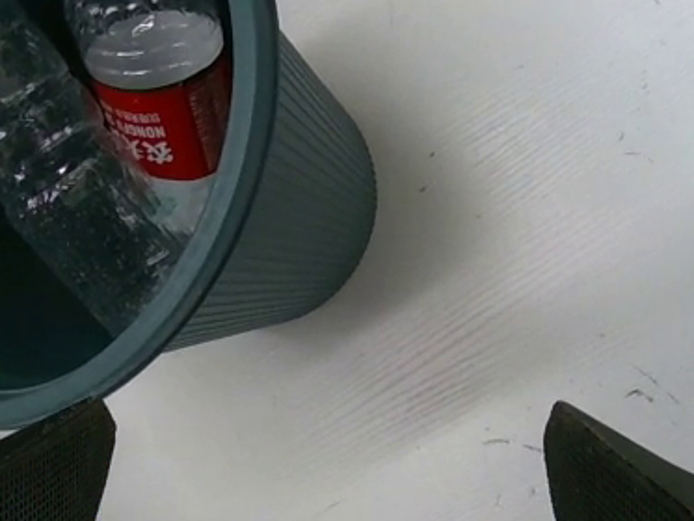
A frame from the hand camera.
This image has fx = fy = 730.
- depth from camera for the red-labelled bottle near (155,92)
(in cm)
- roughly 32.5 centimetres
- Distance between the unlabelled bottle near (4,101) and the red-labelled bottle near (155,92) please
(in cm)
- roughly 6.1 centimetres
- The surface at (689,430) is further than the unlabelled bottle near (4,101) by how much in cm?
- roughly 10.1 centimetres
